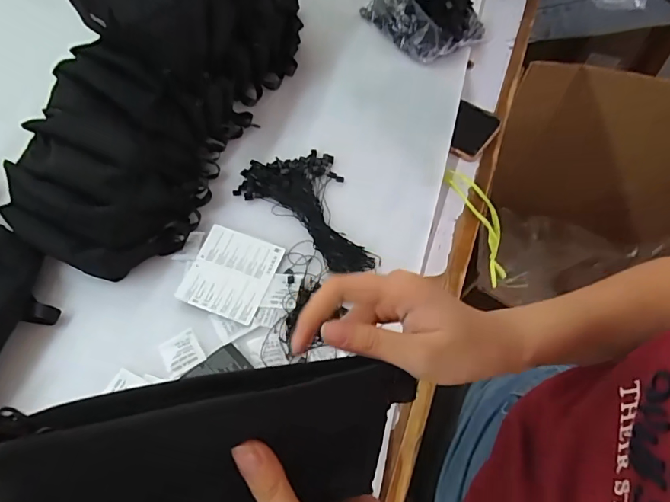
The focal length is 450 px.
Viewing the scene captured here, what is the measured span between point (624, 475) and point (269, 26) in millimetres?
582

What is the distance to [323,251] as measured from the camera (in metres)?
0.499

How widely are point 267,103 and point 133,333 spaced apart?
1.120 ft

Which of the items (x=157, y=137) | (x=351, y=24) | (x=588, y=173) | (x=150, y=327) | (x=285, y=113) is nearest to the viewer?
(x=150, y=327)

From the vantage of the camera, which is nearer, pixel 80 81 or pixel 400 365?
pixel 400 365

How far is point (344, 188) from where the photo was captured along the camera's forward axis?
0.546 metres

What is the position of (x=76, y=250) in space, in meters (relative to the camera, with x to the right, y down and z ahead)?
(-0.278, 0.000, 0.467)

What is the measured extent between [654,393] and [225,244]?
40.6 cm

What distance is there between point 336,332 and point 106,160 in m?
0.362

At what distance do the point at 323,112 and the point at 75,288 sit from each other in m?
0.371

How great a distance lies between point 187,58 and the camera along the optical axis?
498 millimetres

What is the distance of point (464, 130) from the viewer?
59.1 cm

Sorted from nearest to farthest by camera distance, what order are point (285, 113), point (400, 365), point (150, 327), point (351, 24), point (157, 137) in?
point (400, 365) → point (150, 327) → point (157, 137) → point (285, 113) → point (351, 24)

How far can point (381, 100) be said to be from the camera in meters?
0.612

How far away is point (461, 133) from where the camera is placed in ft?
1.930

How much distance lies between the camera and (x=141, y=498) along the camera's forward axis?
0.176 m

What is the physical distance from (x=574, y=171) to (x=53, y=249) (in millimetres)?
1035

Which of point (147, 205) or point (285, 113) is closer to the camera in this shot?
point (147, 205)

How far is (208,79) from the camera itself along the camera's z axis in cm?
53.3

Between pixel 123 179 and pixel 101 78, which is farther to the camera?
pixel 101 78

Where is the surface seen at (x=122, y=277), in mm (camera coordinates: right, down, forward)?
(-235, 30, 482)

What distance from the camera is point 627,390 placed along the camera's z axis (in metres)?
0.290

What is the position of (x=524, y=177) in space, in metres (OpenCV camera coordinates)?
(0.445, -0.169, 1.091)
